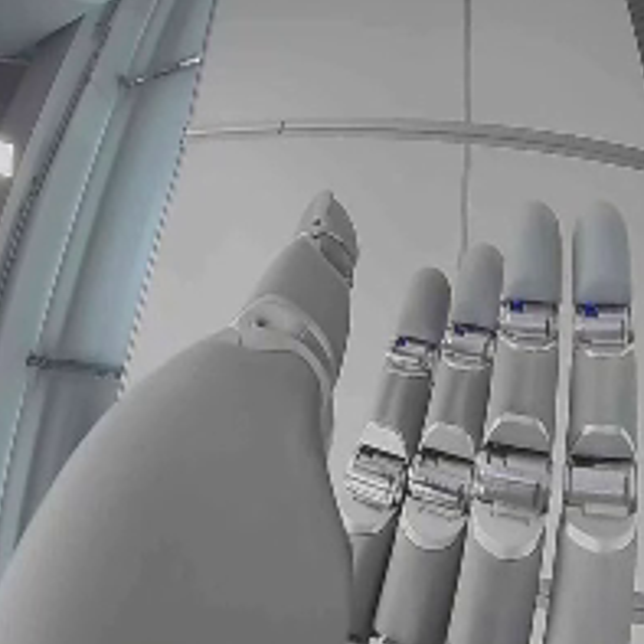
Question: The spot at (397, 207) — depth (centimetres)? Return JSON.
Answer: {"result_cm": 105.7}

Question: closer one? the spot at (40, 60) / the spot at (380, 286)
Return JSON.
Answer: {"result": "spot at (380, 286)"}

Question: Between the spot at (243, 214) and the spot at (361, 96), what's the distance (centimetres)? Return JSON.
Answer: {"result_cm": 41.4}

